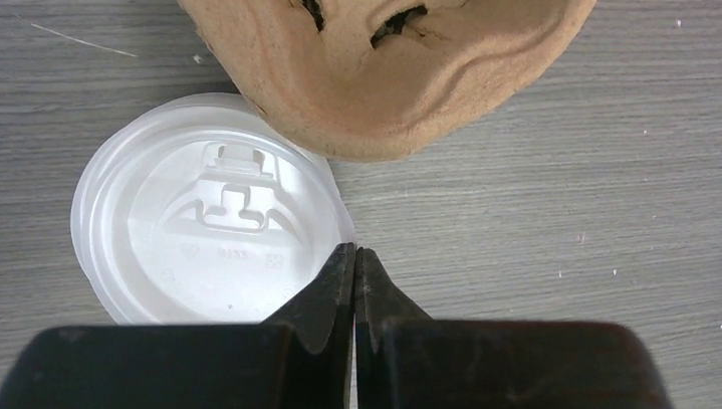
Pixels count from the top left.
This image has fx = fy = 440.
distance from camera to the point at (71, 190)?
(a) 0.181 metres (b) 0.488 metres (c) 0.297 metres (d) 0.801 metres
(a) 0.181 metres
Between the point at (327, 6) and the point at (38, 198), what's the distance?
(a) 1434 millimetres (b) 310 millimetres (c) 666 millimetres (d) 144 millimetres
(d) 144 millimetres
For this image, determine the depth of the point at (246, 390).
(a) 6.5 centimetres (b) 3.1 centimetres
(b) 3.1 centimetres
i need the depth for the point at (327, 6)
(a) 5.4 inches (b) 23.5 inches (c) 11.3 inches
(a) 5.4 inches
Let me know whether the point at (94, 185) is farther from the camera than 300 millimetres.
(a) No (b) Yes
(a) No
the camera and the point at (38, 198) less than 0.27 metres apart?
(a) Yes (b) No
(a) Yes
